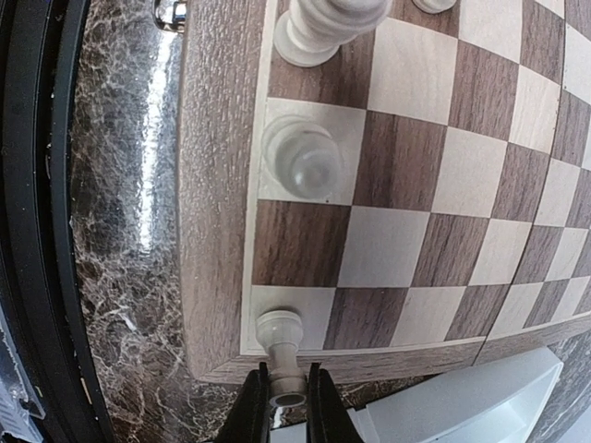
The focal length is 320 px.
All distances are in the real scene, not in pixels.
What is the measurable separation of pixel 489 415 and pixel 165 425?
268 mm

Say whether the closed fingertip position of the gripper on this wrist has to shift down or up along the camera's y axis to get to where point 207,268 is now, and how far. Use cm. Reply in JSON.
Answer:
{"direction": "up", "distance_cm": 3.7}

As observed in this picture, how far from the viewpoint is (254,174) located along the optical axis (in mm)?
92

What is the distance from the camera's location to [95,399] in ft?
0.512

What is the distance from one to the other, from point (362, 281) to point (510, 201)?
6.9 centimetres

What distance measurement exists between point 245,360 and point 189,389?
0.066 meters

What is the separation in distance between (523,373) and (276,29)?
0.723ft

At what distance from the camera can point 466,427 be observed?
208 mm

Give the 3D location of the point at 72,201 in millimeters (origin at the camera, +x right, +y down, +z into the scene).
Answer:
(-90, -9, 112)

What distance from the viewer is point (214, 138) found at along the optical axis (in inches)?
3.45

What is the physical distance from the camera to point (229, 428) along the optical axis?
2.43 inches

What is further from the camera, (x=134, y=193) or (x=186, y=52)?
(x=134, y=193)

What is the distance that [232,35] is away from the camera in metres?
0.077

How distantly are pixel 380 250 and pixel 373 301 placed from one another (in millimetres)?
21

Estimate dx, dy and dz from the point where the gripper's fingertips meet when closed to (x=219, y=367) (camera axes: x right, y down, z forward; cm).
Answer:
(-2.8, 0.8, 2.6)

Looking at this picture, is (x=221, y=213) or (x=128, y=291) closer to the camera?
(x=221, y=213)

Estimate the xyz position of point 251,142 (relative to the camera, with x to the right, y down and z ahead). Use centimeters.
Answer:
(-1.0, -2.3, 8.9)

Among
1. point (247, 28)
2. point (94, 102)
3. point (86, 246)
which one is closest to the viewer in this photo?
point (247, 28)

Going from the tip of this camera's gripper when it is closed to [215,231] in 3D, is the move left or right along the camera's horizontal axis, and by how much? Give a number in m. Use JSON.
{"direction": "left", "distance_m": 0.023}

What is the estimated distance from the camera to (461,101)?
0.089 meters

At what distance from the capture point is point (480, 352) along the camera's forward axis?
136 mm

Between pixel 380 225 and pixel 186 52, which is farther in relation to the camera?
pixel 380 225

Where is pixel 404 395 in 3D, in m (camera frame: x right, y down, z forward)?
(0.074, 0.110, 0.171)

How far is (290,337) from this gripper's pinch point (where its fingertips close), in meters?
0.016

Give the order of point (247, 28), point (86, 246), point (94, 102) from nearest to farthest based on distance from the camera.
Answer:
point (247, 28) < point (94, 102) < point (86, 246)

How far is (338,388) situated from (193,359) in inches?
3.72

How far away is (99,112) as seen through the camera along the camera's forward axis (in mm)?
101
